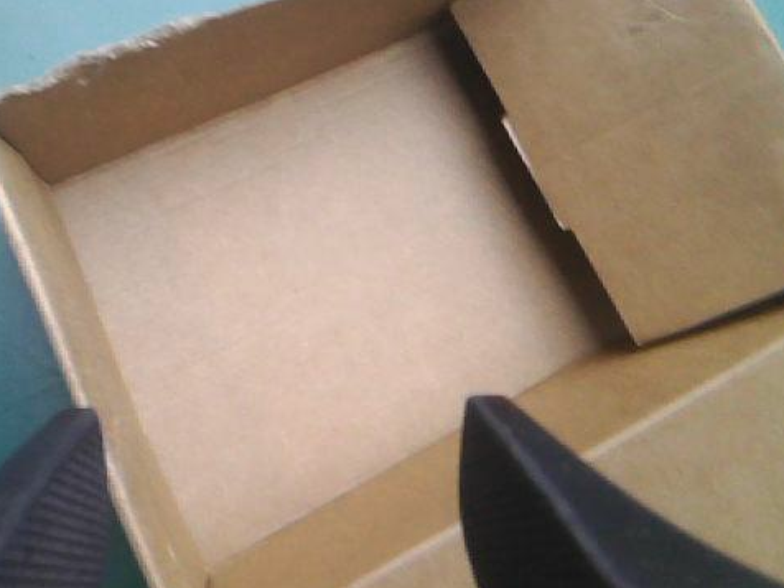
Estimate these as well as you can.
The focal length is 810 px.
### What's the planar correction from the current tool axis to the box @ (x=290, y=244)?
Right: 0.8 centimetres, down: 5.6 centimetres

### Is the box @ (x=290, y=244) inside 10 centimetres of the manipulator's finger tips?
No

